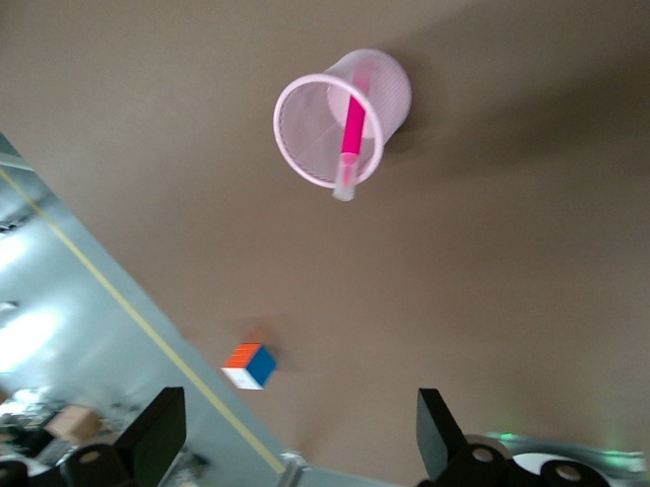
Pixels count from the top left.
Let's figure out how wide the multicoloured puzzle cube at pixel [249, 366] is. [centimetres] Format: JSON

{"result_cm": 8.7}

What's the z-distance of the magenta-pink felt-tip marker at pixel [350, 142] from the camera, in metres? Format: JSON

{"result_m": 0.283}

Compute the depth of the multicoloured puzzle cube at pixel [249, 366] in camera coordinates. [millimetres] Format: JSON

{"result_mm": 707}

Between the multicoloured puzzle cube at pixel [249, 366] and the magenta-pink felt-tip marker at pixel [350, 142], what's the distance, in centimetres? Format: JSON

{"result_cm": 53.7}

